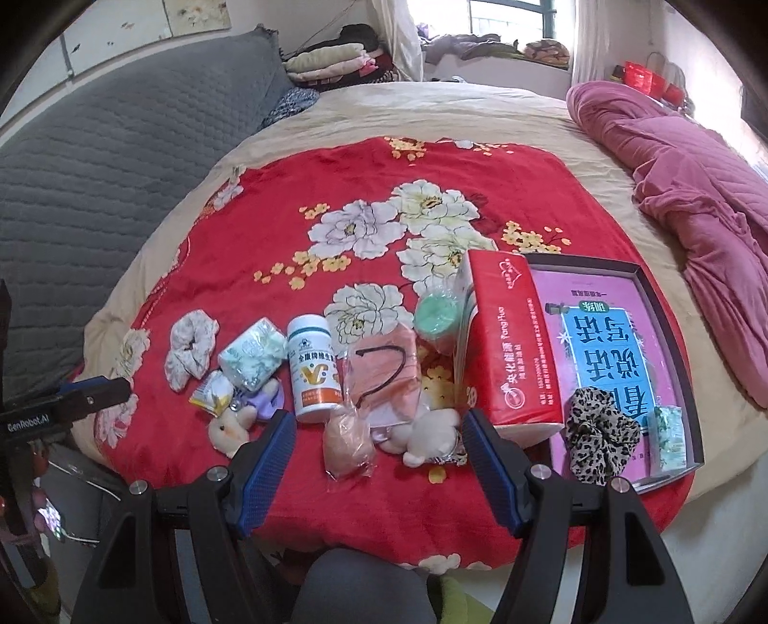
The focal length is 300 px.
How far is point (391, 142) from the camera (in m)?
0.568
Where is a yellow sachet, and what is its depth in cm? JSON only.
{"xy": [211, 397], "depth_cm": 26.2}
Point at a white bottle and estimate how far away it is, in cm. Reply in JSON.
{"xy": [313, 367], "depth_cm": 27.7}
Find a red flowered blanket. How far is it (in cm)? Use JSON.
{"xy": [336, 183], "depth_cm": 53.8}
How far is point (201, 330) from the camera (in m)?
0.337
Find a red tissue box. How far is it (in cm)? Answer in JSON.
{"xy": [512, 346], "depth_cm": 21.4}
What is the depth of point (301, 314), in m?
0.361
